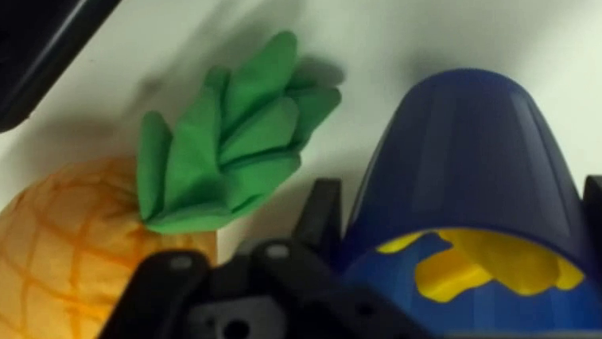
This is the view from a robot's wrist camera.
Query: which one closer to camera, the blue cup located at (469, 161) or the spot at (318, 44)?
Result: the blue cup located at (469, 161)
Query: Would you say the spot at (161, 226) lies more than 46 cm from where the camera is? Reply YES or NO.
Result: NO
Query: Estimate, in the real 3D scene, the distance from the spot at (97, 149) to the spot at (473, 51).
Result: 16.1 cm
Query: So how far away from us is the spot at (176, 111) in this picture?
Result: 23.6 cm
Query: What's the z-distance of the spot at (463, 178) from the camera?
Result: 13.9 cm
